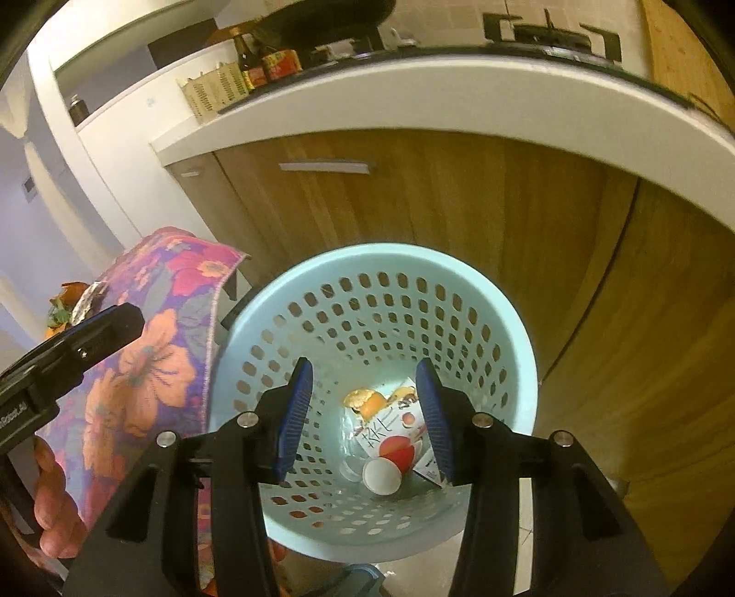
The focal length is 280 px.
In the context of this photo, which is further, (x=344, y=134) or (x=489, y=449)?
(x=344, y=134)

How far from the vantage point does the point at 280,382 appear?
306mm

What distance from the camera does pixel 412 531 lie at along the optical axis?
12.4 cm

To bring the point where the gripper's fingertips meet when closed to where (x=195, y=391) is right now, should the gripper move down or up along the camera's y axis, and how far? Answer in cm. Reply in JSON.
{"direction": "down", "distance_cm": 3.7}

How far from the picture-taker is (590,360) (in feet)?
0.829

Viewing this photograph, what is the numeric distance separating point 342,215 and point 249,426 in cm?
31.9

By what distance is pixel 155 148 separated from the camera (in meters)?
0.568

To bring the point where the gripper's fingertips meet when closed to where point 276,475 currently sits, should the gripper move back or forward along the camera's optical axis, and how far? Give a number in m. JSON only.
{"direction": "back", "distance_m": 0.065}

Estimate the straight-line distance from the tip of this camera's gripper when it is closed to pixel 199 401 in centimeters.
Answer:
15.3

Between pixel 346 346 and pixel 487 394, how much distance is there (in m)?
0.193

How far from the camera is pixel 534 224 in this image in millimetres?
198

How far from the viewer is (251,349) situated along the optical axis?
269 mm

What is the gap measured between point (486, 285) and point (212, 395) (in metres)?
0.248

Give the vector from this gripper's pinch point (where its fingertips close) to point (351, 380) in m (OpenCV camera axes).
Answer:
(-0.023, 0.085, 0.283)

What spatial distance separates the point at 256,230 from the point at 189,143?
249 millimetres

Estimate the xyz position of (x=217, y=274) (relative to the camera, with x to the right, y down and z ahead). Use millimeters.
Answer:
(-156, -25, 269)

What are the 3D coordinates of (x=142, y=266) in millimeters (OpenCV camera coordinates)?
(-318, -46, 308)

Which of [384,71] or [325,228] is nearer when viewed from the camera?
[384,71]

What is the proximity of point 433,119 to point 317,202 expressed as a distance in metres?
0.228

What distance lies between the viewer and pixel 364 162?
255 millimetres

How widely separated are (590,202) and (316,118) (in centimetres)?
24.6

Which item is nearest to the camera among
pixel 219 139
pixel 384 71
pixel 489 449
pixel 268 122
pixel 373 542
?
pixel 489 449

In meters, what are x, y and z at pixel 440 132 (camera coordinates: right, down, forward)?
(0.057, -0.128, 0.186)

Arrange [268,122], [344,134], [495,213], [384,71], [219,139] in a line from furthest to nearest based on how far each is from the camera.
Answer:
[219,139], [268,122], [344,134], [495,213], [384,71]

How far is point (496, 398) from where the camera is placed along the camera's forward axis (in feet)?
0.682

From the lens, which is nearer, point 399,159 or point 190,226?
point 399,159

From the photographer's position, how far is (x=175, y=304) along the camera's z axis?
8.59 inches
